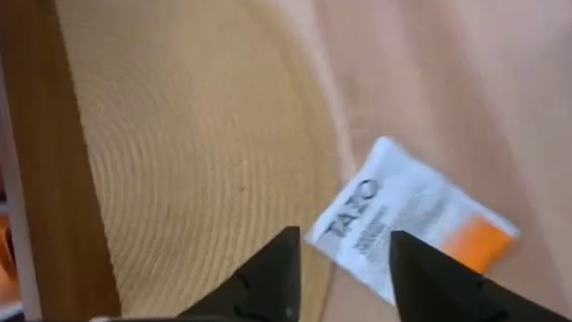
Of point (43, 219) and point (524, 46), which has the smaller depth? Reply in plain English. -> Point (43, 219) sits closer.
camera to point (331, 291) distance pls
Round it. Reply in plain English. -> Looks like 18cm.
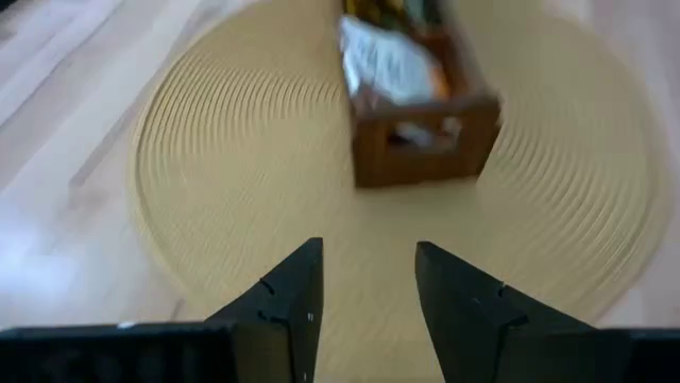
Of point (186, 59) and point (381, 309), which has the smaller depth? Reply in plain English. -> Point (381, 309) sits closer.
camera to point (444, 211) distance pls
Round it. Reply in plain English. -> Looks like 21cm.
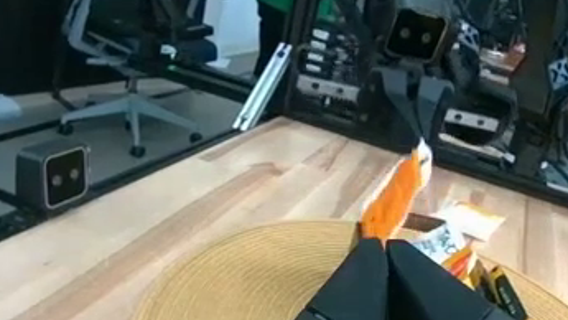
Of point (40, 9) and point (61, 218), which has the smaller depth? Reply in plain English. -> Point (61, 218) sits closer.
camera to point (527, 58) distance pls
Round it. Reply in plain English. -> Looks like 63cm.
